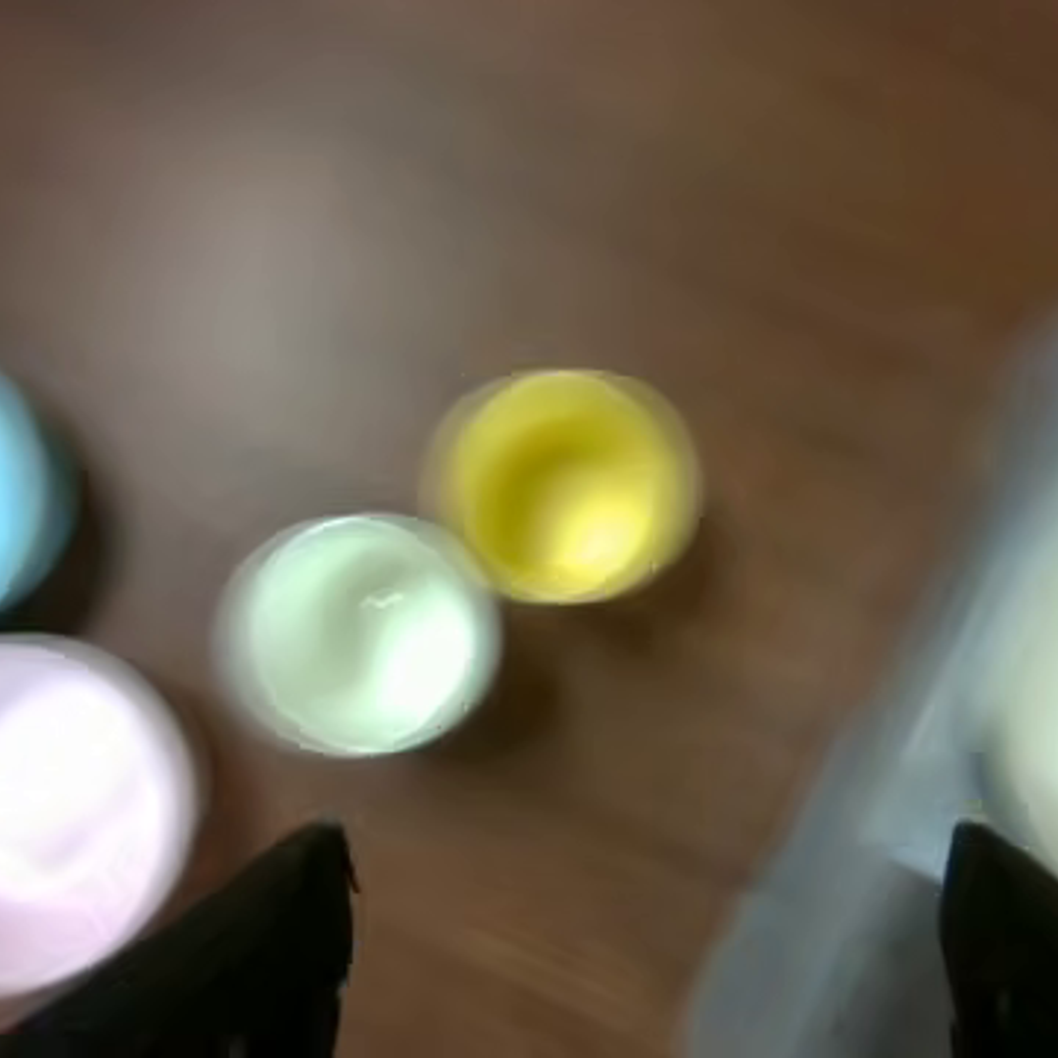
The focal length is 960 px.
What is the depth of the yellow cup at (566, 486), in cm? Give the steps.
True size ≈ 11.6 cm
Endpoints: (421, 486), (703, 486)
Apparent size = 703 - 421 = 282 px
Depth = focal length · true size / apparent size = 960 · 11.6 / 282 = 39.5 cm
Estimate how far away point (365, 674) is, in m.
0.377
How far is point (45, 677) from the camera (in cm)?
36.7
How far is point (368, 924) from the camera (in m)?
0.378
